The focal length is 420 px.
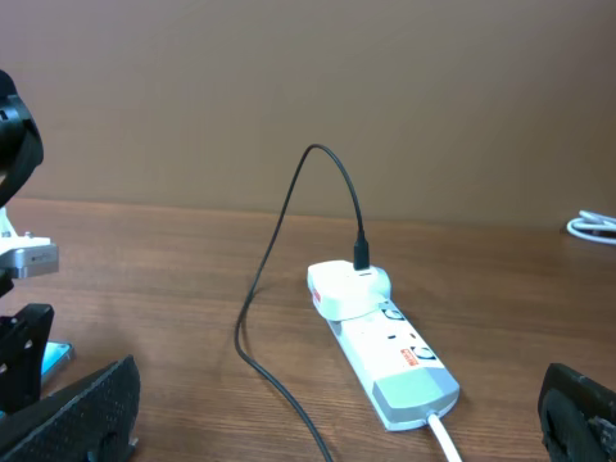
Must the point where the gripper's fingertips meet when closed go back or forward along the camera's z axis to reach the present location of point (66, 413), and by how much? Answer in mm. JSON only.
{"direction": "back", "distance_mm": 21}

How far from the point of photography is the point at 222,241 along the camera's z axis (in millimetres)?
562

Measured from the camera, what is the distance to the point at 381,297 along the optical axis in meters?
0.374

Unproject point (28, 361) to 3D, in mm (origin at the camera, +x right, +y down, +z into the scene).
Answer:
(-188, 88, 294)

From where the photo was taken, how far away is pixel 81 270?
0.497m

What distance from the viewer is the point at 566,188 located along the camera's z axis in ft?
1.890

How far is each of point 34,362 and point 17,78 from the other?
1.632ft

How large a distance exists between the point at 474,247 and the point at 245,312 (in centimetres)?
32.2

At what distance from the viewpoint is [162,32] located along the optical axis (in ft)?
1.850

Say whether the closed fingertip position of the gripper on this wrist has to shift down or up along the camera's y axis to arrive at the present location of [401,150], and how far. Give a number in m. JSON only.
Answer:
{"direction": "up", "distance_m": 0.149}

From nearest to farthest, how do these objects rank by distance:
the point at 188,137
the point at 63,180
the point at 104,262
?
the point at 104,262, the point at 188,137, the point at 63,180

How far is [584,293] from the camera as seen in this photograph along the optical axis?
45.3cm

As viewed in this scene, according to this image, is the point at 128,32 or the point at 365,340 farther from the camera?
the point at 128,32

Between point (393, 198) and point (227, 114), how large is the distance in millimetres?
269

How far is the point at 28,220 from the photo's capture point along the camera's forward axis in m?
0.621

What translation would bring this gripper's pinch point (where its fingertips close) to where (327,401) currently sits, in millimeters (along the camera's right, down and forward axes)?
(9, 97, 227)

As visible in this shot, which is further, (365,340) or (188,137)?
(188,137)

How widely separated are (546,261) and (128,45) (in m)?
0.624

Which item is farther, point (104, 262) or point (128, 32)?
point (128, 32)

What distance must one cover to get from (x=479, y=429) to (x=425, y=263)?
24.3 centimetres

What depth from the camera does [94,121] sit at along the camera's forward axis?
632 millimetres

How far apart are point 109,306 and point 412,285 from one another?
0.321 m

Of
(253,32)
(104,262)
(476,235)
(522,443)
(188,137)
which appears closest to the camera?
(522,443)

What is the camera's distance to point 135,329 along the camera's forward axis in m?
0.401

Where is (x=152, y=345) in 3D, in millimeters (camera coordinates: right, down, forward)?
(-138, 102, 381)

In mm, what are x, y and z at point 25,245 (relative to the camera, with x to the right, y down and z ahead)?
(-213, 11, 329)

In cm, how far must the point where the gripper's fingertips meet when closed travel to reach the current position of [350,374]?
26.9
